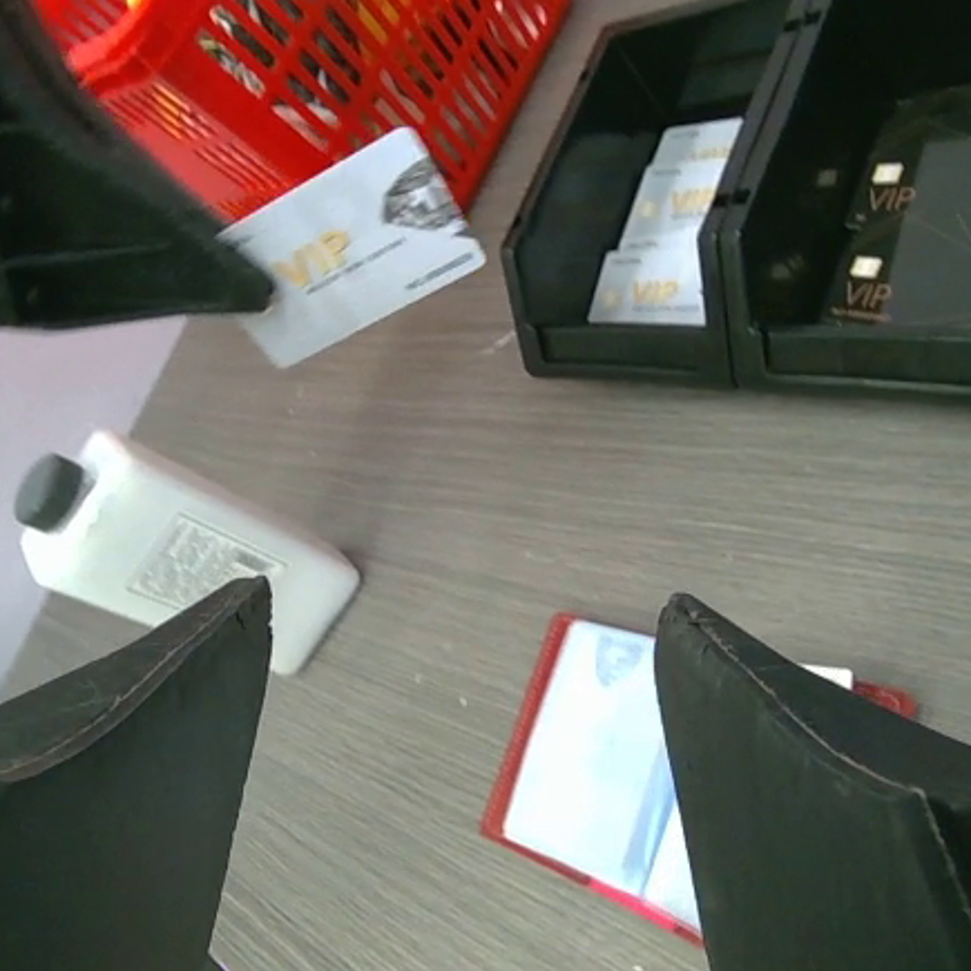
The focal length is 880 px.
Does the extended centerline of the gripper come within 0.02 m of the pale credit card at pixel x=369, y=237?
no

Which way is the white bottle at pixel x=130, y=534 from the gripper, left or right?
left

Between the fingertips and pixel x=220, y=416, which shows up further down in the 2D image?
the fingertips

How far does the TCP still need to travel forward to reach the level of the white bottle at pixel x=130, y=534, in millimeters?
167 mm

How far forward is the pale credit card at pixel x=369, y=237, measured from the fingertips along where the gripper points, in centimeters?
16.4 cm

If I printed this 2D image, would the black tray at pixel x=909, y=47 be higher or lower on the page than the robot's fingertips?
higher

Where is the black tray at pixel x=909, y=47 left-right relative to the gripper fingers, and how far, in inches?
right: 7.4 in

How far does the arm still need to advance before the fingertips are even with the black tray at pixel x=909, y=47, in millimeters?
303 mm

